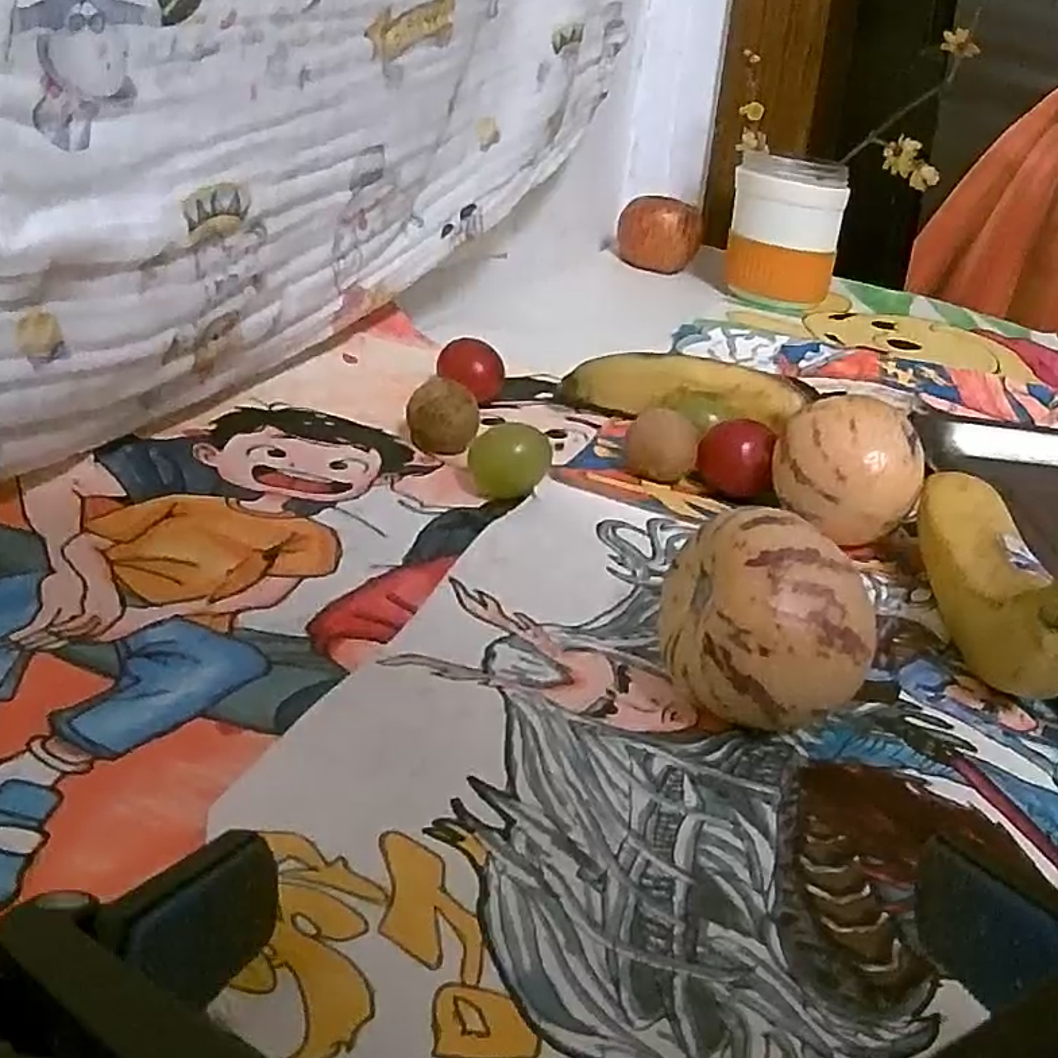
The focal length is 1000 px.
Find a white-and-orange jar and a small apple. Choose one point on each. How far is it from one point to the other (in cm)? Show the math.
White-and-orange jar: pixel (783, 226), depth ~ 66.7 cm
Small apple: pixel (657, 231), depth ~ 72.1 cm
Offset in the image plane ~ 8.7 cm
Depth offset = 72.1 - 66.7 = 5.4 cm
Distance = sqrt(offset in the image plane**2 + depth offset**2) = sqrt(8.7**2 + 5.4**2) = 10.2 cm
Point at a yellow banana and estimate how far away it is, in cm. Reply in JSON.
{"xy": [1001, 580], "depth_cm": 26.8}
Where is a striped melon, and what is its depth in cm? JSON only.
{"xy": [767, 616], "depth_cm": 21.6}
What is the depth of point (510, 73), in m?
0.49
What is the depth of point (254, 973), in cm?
14.9
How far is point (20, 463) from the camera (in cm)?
26.4
